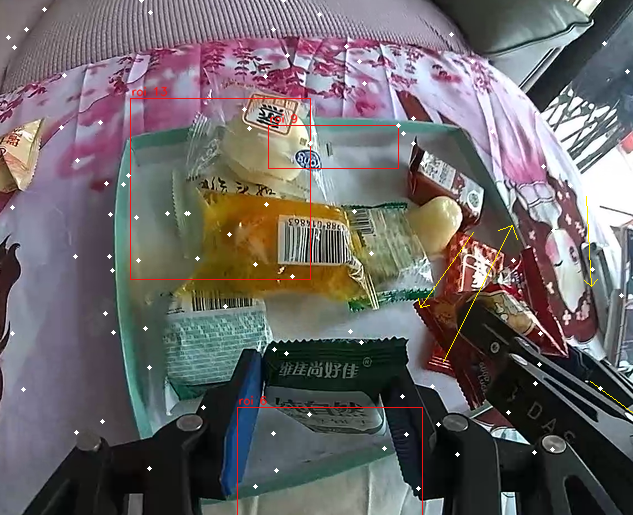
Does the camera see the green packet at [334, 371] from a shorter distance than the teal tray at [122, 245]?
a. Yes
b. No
a
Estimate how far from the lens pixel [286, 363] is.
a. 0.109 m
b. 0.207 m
a
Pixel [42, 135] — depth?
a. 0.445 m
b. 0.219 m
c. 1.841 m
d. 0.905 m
b
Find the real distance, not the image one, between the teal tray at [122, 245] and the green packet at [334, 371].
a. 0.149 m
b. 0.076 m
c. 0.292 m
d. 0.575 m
a
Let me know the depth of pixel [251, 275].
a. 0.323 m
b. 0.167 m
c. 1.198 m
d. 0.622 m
b
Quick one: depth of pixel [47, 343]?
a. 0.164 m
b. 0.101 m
a
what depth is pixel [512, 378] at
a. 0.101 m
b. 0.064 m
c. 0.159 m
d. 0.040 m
a
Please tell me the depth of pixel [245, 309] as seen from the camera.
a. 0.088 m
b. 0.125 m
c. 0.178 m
c
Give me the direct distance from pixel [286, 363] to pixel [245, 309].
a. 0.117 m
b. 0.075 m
b
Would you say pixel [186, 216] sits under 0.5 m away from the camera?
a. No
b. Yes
b
